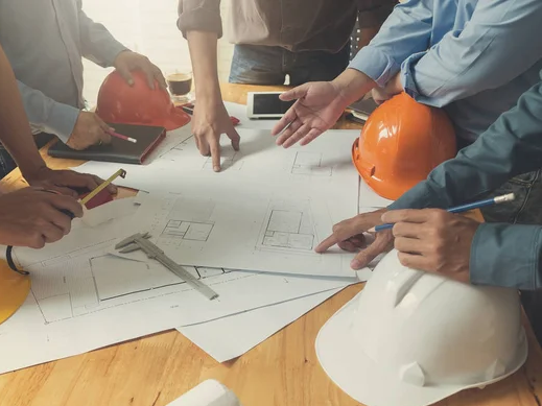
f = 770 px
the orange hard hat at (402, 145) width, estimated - 0.19 meters
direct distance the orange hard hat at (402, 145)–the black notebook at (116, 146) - 0.60 meters
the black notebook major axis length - 0.25 meters
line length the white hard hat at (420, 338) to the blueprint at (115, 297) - 0.46 meters
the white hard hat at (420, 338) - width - 0.21 meters
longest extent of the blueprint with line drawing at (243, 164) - 0.56 meters
